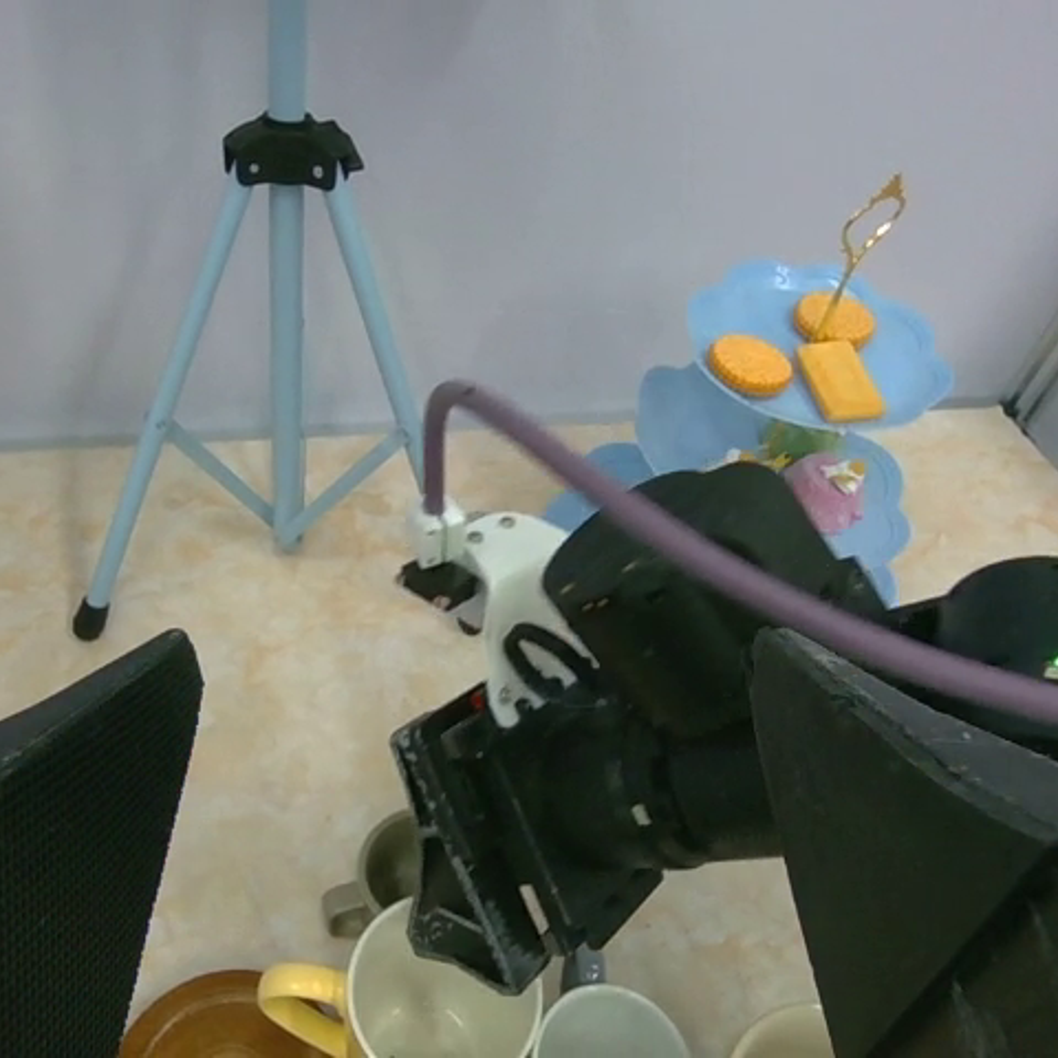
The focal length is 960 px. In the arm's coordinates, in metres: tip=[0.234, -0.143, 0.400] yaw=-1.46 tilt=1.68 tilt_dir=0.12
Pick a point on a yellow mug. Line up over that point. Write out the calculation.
Yellow mug: pixel (408, 1003)
Going straight down, the gripper lands: below the image
Gap right in the image ≈ 0.017 m
Gap up in the image ≈ 0.068 m
Image right, in the arm's axes = (cos(yaw), sin(yaw)) = (cos(-1.46), sin(-1.46)) = (0.111, -0.994)
Image up, in the arm's axes = (-sin(yaw), cos(yaw)) = (0.994, 0.111)
Move = gap right × image right + gap up × image up = 0.017 × (0.111, -0.994) + 0.068 × (0.994, 0.111) = (0.069, -0.009) m
Goal = tip + move = (0.234, -0.143) + (0.069, -0.009) = (0.303, -0.152) m
Length of the move = √(0.069² + (-0.009)²) = 0.070 m
Already lined up (within 0.02 m)? 0.070 ≥ 0.02, so no
